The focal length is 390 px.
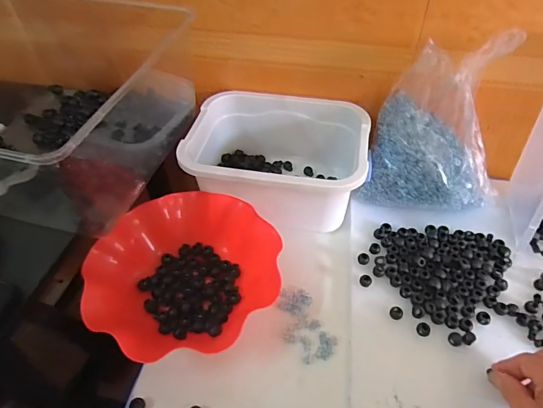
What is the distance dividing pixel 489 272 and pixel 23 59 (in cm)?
73.1

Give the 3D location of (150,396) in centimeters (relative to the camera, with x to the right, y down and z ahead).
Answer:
(-13.0, 20.8, 42.4)

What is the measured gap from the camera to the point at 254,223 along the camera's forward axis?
509 mm

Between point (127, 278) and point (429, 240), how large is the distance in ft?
1.352

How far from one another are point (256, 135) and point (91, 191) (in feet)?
0.890

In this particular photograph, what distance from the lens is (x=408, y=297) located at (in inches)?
18.89

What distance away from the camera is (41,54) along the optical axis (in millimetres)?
632

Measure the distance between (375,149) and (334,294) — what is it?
0.219 metres

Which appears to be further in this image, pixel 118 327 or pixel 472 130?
pixel 472 130

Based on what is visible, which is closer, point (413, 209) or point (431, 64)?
point (431, 64)

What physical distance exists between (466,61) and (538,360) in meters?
0.329

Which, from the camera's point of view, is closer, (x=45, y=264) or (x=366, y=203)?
(x=45, y=264)

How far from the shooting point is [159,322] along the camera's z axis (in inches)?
18.64

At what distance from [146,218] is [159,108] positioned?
0.181 metres

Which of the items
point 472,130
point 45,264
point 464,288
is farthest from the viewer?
point 472,130

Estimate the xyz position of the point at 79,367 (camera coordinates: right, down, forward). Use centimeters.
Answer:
(-28.2, 24.0, 58.3)

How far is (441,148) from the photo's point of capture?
52.8cm

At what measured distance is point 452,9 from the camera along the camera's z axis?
473 millimetres

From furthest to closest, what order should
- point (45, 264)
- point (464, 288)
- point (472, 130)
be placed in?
point (472, 130) > point (464, 288) > point (45, 264)

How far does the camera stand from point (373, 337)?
0.453 metres

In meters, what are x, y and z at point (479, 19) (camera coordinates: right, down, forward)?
(0.262, -0.231, 0.476)

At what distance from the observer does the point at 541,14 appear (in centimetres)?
45.9

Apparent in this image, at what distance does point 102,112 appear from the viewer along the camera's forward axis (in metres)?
0.362
